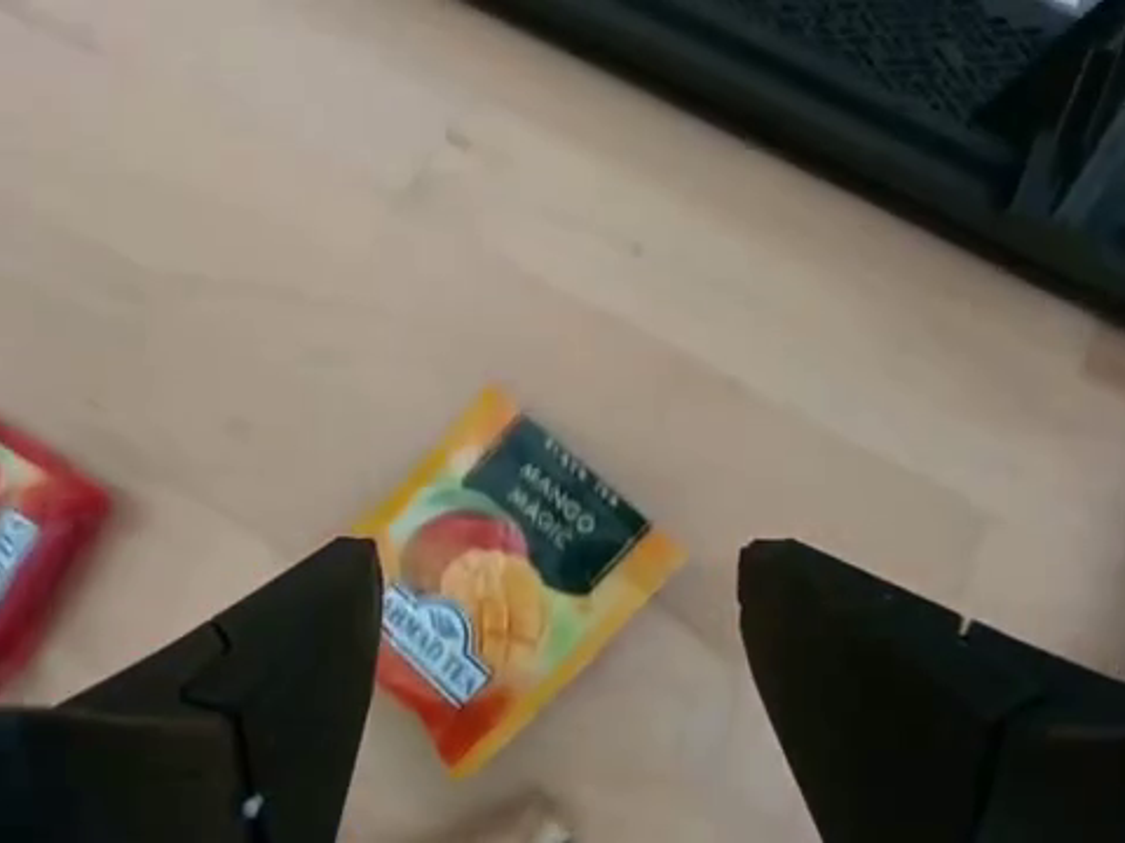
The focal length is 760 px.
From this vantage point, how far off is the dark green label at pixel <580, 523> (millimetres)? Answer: The camera is 186mm from the dark green label at pixel <580, 523>.
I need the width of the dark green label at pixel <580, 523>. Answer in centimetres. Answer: 2.3cm wide.
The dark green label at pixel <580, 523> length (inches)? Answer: Roughly 1.6in.
